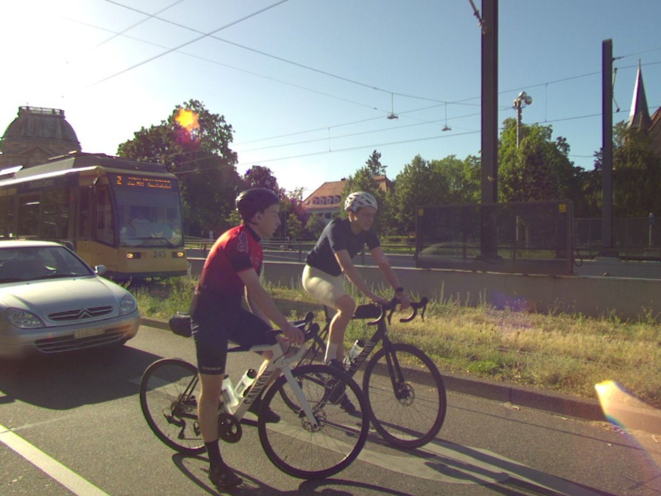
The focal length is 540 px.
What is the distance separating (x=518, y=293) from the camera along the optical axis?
943 centimetres

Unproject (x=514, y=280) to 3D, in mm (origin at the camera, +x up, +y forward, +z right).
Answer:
(-558, 9500, 3249)

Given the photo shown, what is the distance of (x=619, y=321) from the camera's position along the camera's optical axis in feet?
27.3

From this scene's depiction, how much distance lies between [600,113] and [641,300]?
9.54 meters

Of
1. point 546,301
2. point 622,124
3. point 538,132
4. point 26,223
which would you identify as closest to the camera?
point 546,301

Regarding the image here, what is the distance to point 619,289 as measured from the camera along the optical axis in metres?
8.35

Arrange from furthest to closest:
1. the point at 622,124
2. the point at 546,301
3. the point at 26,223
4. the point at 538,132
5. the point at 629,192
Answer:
the point at 538,132 → the point at 622,124 → the point at 629,192 → the point at 26,223 → the point at 546,301

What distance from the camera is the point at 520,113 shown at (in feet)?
134

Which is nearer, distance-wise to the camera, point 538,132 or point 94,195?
point 94,195

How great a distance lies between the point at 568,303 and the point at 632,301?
3.09 ft

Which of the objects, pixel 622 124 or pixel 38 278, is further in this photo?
pixel 622 124

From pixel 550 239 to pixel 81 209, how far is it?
35.6 ft

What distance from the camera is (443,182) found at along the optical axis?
257 feet

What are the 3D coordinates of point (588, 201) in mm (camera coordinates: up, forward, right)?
(5323, 62438, 30205)

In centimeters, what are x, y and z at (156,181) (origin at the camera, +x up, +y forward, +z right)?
(180, 1477, -479)

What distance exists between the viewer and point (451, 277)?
19198mm

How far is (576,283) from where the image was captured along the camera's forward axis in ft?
28.9

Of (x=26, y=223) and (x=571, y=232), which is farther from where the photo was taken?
(x=26, y=223)

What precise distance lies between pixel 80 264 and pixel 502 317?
255 inches

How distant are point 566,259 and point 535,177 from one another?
87.2ft

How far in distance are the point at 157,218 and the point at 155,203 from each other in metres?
0.72

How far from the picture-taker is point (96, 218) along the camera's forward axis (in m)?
13.0

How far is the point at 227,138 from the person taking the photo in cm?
7598
